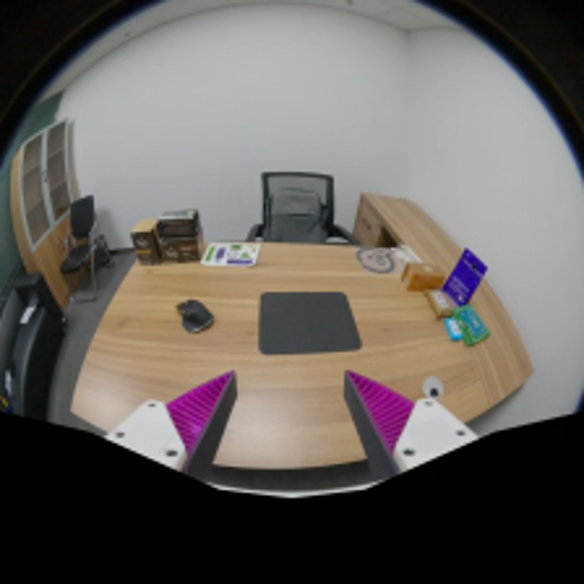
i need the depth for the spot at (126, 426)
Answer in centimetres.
6.7 cm
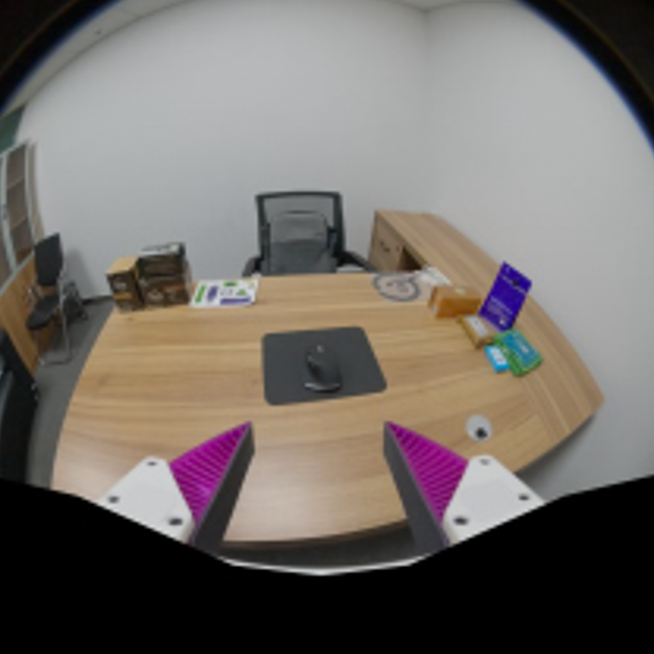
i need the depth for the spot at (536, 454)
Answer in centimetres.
42.9 cm
